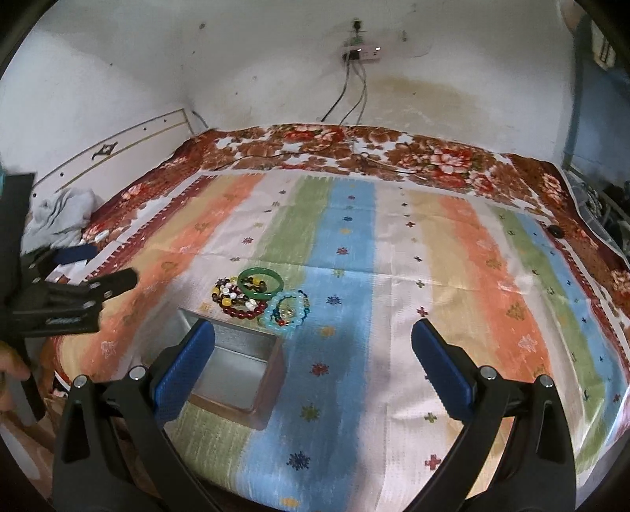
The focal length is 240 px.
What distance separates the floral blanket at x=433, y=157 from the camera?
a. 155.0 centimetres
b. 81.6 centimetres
b
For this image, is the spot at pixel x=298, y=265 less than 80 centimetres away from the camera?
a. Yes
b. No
a
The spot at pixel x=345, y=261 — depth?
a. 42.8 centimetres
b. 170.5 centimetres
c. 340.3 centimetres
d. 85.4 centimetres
a
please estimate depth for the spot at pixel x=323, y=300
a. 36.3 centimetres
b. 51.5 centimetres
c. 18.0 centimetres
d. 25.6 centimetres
a
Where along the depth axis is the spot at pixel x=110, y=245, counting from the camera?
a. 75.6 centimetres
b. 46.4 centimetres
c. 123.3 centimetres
b
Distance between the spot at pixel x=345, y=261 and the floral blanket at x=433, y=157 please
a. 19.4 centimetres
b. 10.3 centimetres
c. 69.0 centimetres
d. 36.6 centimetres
c
